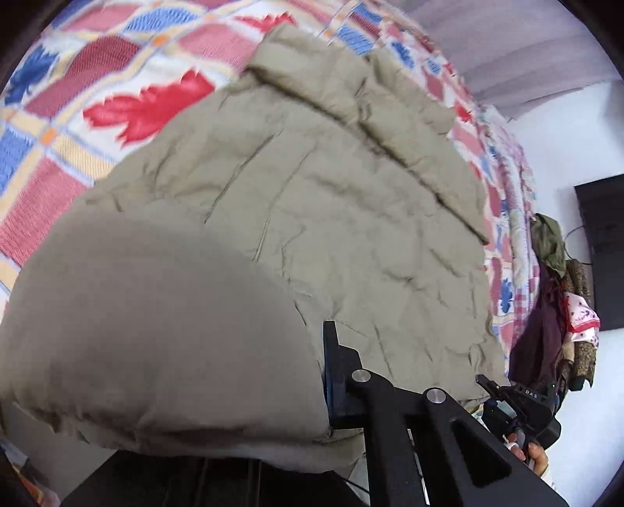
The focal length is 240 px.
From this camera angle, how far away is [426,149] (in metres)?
0.328

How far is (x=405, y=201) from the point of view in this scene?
0.976ft

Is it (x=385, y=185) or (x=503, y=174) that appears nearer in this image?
(x=385, y=185)

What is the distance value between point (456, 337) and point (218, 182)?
1.137 feet

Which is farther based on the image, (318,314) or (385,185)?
(385,185)

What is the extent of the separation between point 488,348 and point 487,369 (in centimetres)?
4.3

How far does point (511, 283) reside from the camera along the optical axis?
599mm

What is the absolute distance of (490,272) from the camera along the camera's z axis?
1.495ft

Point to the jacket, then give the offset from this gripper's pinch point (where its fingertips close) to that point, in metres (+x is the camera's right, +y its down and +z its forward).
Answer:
[312, 202], offset (-0.001, -0.091, 0.073)

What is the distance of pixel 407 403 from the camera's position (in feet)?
0.223

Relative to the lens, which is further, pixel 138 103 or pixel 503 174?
pixel 503 174

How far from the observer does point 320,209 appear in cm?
20.6

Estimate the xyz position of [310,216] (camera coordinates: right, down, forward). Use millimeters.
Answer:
(-3, -43, 199)

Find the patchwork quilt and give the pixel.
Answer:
[77, 128]

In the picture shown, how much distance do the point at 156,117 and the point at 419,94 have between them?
467 mm

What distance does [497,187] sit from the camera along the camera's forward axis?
630mm

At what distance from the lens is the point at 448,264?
0.328 m

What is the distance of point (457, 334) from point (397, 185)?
0.227 metres

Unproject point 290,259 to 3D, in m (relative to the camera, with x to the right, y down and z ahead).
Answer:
(-0.018, -0.007, 0.180)
